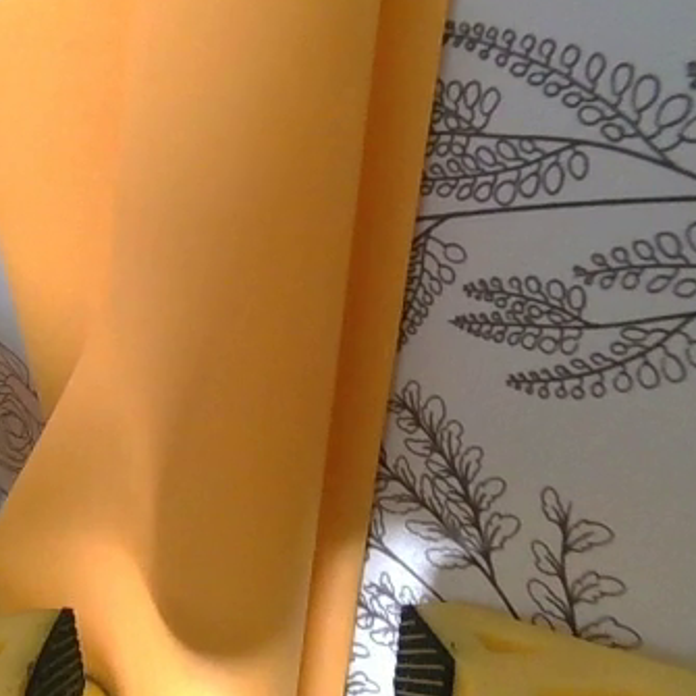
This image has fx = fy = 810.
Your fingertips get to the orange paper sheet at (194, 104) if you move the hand 0.5 centimeters to the left, 5.8 centimeters up and 1.5 centimeters forward.
